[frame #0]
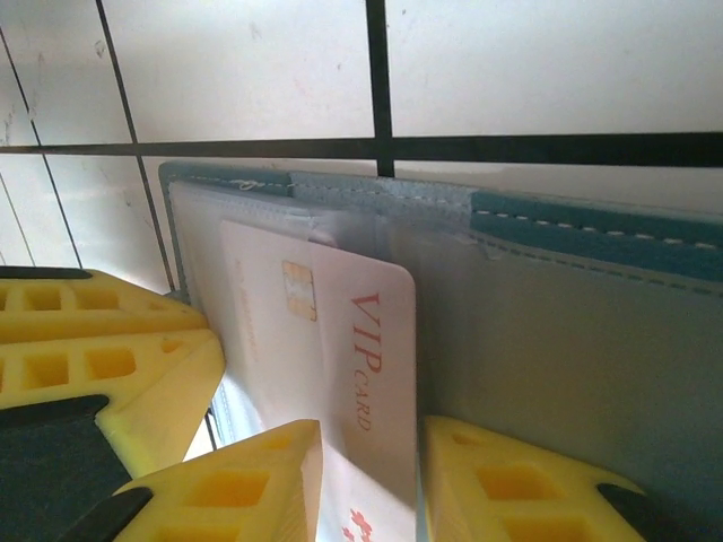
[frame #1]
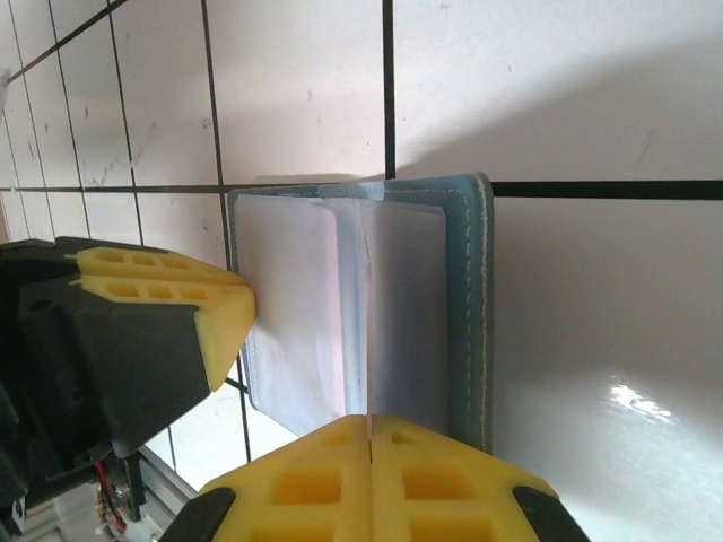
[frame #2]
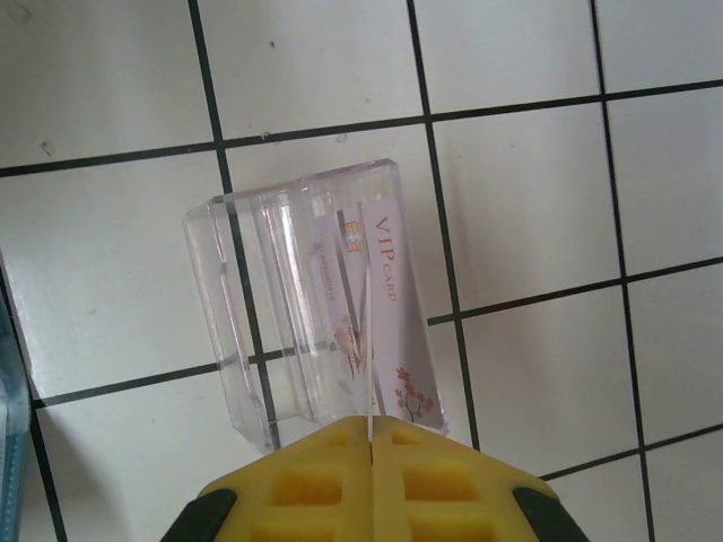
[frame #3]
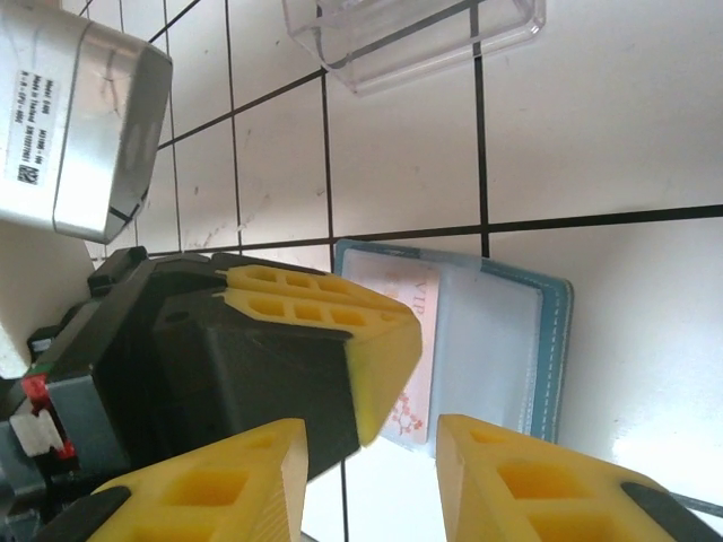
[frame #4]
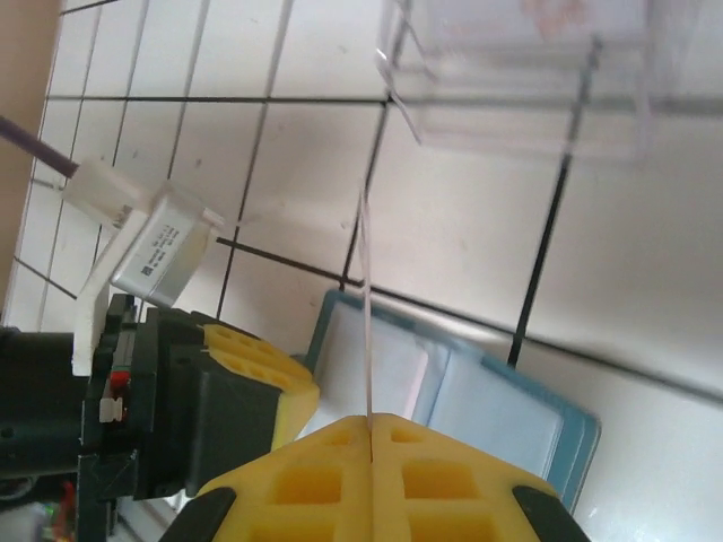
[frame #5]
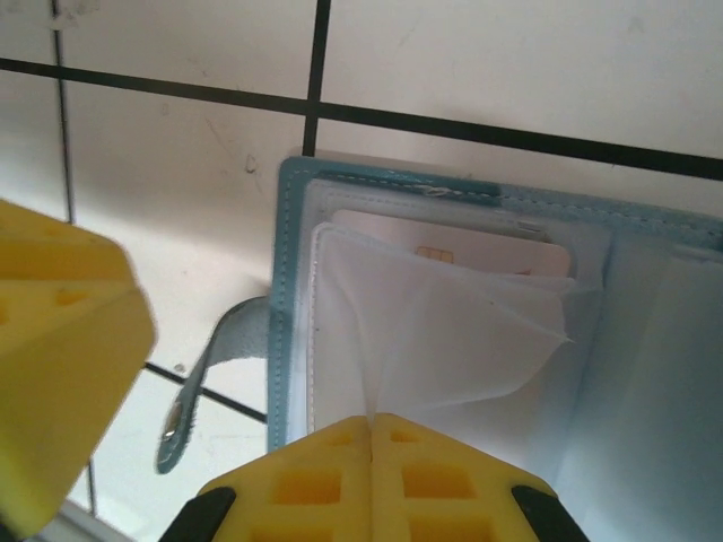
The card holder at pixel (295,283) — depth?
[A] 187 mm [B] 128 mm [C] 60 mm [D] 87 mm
B
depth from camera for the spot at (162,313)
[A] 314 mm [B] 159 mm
B
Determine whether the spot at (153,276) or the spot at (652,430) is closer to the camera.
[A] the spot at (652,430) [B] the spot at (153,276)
A
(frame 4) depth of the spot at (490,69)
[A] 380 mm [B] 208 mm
B
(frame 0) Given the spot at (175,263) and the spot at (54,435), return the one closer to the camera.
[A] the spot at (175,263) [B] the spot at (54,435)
B
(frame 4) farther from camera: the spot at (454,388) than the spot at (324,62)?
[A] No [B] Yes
A
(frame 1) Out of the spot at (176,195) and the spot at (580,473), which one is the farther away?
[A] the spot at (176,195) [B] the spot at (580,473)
A
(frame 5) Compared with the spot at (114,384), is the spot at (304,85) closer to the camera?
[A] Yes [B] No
B
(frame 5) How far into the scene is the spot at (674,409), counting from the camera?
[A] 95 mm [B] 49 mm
A
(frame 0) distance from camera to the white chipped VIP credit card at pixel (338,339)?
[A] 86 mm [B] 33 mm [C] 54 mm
A
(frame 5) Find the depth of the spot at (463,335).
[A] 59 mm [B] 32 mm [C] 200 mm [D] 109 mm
D
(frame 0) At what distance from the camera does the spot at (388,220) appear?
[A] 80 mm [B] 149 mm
A
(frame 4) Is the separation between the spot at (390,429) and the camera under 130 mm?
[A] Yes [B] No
A
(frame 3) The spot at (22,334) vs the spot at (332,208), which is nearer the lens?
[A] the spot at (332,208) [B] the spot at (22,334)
B
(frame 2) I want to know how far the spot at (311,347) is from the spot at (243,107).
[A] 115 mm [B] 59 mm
A
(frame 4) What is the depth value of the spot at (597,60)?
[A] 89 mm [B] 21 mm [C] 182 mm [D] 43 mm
C
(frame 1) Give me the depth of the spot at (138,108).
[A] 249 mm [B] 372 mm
A
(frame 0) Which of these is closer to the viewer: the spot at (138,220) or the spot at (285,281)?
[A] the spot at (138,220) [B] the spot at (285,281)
B
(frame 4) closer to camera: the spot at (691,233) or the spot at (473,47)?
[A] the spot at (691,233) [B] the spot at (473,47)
A
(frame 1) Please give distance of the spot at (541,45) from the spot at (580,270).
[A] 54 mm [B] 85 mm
A
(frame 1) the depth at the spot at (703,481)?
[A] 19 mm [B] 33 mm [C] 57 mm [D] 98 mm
D
